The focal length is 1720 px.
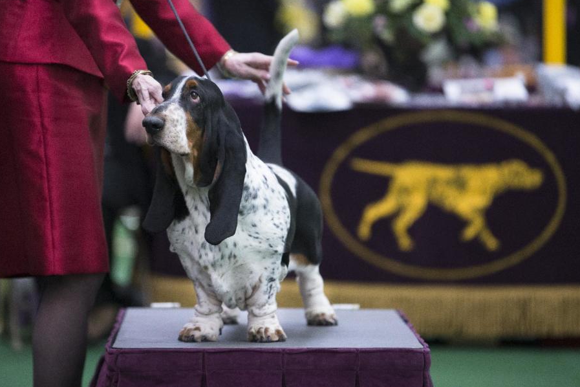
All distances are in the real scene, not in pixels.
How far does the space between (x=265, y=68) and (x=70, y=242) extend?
74cm

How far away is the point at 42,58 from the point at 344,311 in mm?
1509

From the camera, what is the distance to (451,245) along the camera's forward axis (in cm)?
645

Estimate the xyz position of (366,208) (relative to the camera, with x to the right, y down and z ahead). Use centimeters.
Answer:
(29, 5, 648)

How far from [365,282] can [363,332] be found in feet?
8.42

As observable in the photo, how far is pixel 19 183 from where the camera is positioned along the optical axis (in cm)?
342

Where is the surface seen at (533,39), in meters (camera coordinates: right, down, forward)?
(1.34, -0.85, 9.49)

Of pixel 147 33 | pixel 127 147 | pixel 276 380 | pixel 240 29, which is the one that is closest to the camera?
pixel 276 380

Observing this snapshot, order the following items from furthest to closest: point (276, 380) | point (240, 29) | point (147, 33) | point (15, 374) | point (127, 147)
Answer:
point (240, 29), point (147, 33), point (127, 147), point (15, 374), point (276, 380)

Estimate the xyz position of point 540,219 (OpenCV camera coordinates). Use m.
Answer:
(0.94, 0.10, 6.43)

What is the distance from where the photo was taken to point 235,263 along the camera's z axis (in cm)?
351

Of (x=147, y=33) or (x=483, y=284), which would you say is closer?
(x=483, y=284)

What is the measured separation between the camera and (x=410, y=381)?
346cm

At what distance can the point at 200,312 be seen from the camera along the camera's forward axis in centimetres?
367

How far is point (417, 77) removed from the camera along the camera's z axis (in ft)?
24.1

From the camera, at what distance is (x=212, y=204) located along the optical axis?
339 cm

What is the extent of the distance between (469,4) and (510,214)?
1246mm

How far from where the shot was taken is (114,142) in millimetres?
6943

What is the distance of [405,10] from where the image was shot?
23.5 feet

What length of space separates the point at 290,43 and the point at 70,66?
0.55 m

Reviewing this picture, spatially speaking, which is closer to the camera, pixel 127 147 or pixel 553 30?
pixel 127 147

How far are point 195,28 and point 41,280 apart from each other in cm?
72

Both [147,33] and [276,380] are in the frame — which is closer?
[276,380]
